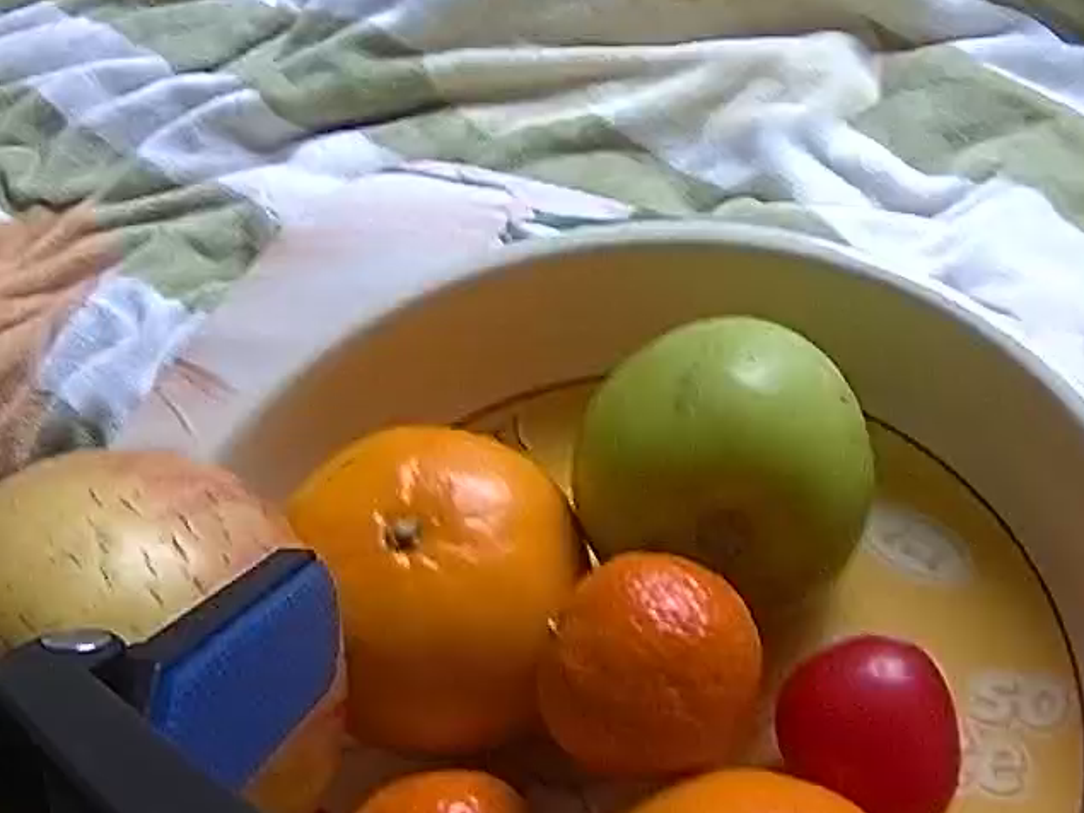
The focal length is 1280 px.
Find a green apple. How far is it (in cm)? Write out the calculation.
Pixel: (729, 451)
Edges: (590, 403), (869, 505)
Apparent size = sqrt((869 - 590)**2 + (505 - 403)**2) = 297 px
Physical size ~ 4.9 cm
Distance from the camera = focal length * physical size / apparent size = 1280 * 4.9 / 297 = 21.1 cm
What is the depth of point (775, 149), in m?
0.552
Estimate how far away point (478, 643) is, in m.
0.189
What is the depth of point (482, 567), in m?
0.193
